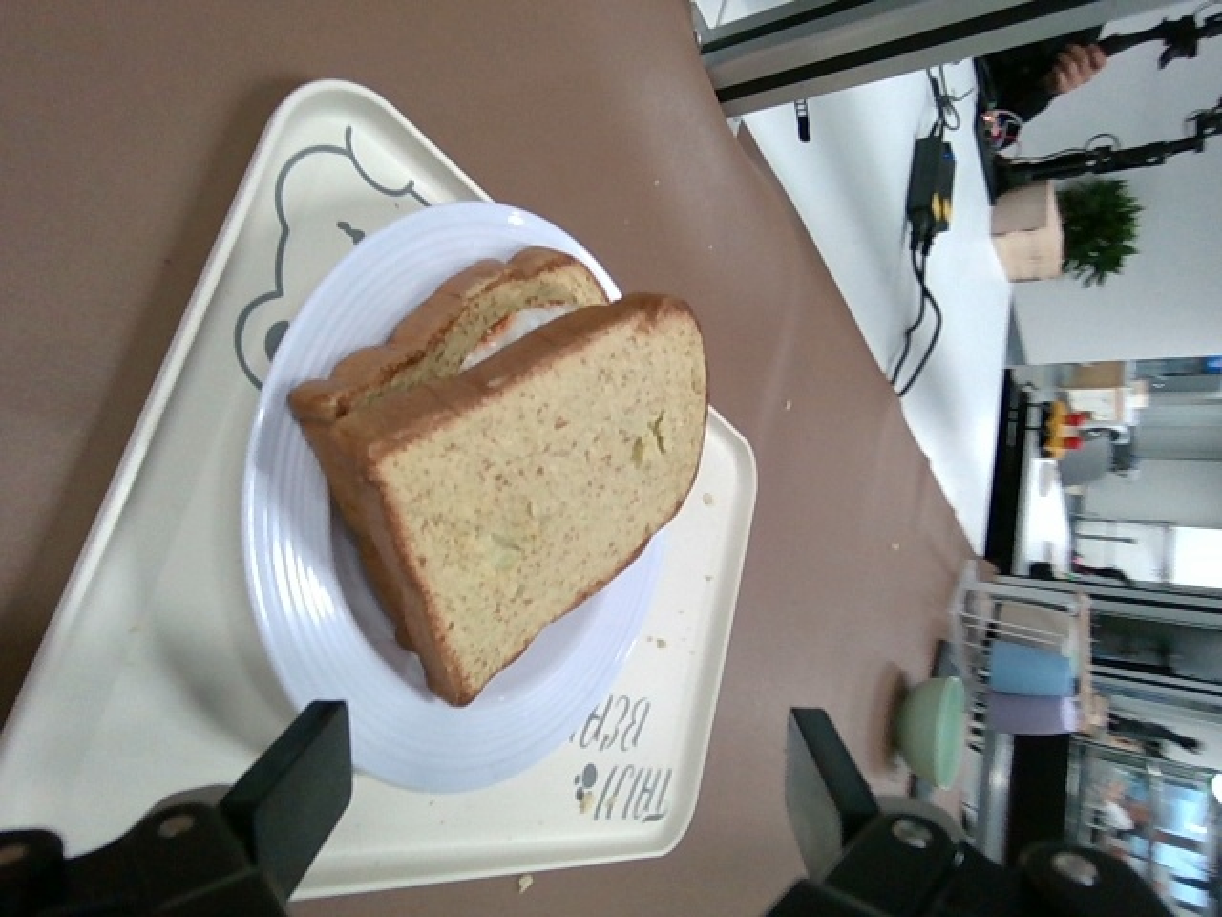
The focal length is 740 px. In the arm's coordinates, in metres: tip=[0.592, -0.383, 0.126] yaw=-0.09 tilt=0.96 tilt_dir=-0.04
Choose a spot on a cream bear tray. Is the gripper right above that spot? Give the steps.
Cream bear tray: at (149, 702)
Going straight down, the gripper lands at: (310, 668)
Offset right in the picture ≈ -0.033 m
Offset up in the picture ≈ -0.006 m
Picture right, in the arm's axes = (cos(yaw), sin(yaw)) = (cos(-0.09), sin(-0.09)) = (0.996, -0.090)
Picture up, in the arm's axes = (-sin(yaw), cos(yaw)) = (0.090, 0.996)
Move = offset right × picture right + offset up × picture up = -0.033 × (0.996, -0.090) + (-0.006) × (0.090, 0.996) = (-0.033, -0.003) m
Target = tip + move = (0.592, -0.383) + (-0.033, -0.003) = (0.559, -0.386) m
Length of the move = √((-0.033)² + (-0.003)²) = 0.033 m
Lined up (within 0.02 m)? 0.033 ≥ 0.02, so no
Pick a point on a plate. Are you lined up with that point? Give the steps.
Plate: at (329, 639)
Going straight down, the gripper lands at: (310, 668)
Offset right in the picture ≈ 0.007 m
Offset up in the picture ≈ 0.008 m
Picture right, in the arm's axes = (cos(yaw), sin(yaw)) = (cos(-0.09), sin(-0.09)) = (0.996, -0.090)
Picture up, in the arm's axes = (-sin(yaw), cos(yaw)) = (0.090, 0.996)
Move = offset right × picture right + offset up × picture up = 0.007 × (0.996, -0.090) + 0.008 × (0.090, 0.996) = (0.008, 0.007) m
Target = tip + move = (0.592, -0.383) + (0.008, 0.007) = (0.600, -0.376) m
Length of the move = √(0.008² + 0.007²) = 0.011 m
Lined up (within 0.02 m)? 0.011 < 0.02, so yes
